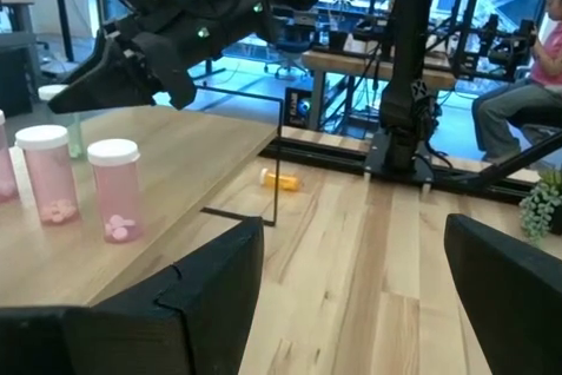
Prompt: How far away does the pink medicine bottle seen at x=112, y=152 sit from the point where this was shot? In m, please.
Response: 0.224 m.

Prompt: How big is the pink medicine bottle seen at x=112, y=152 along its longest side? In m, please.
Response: 0.065 m.

